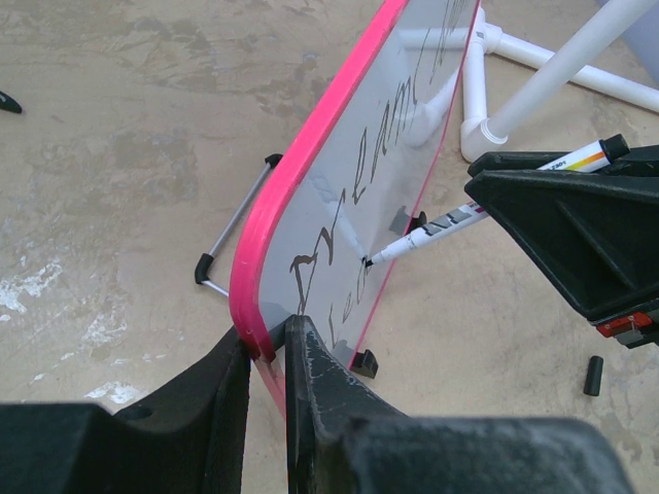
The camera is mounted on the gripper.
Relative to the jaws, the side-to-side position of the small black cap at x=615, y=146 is 5.2 inches to the right.
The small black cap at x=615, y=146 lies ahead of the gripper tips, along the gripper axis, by 2.6 inches.
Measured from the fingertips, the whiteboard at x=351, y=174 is 2.3 inches away.
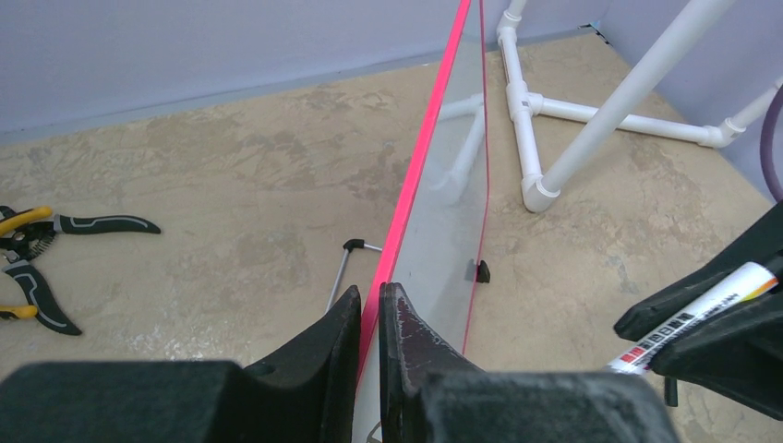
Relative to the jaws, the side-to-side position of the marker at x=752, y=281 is 5.3 inches to the right.
